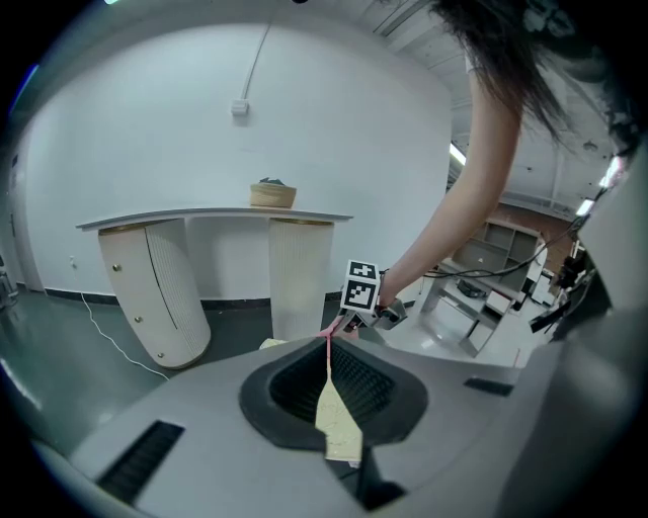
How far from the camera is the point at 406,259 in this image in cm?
26.3

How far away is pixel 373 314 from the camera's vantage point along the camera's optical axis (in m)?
0.288

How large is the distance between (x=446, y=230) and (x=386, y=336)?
1467mm

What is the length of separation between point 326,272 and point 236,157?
86.1 centimetres

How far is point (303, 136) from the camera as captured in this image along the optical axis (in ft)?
2.649

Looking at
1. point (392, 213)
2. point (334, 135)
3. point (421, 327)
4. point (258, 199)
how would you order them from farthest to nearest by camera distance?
point (421, 327) > point (392, 213) > point (334, 135) > point (258, 199)

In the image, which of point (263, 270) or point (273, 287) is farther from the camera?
point (263, 270)

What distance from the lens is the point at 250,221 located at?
2.925 ft

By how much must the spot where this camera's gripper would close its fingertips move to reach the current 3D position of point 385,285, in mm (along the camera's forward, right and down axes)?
(180, 111, -1)

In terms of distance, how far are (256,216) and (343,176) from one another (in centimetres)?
78.1

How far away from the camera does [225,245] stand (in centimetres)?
88.9

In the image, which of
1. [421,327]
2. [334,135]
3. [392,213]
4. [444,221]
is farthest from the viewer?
[421,327]

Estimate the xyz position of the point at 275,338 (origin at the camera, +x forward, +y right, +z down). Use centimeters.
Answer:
(80.3, -28.5, 45.7)

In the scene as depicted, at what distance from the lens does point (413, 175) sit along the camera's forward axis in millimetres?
1162

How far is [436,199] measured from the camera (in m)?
1.367

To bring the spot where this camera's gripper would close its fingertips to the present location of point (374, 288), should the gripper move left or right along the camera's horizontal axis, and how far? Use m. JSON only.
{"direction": "right", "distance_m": 0.082}

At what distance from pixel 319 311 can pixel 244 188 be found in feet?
2.772

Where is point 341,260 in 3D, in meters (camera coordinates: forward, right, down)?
(1.223, 0.133, 0.009)

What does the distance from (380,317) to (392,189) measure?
1185 millimetres

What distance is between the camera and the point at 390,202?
3.870ft

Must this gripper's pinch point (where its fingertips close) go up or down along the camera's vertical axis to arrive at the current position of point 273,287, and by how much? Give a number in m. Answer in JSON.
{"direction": "down", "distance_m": 0.077}

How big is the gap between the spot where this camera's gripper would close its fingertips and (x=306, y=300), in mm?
595

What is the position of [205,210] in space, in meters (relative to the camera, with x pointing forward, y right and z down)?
(0.369, -0.351, -0.142)

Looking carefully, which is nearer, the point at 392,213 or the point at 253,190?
the point at 253,190

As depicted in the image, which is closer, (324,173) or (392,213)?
(324,173)

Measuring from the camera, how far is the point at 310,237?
56.7 cm

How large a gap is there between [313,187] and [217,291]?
1006 millimetres
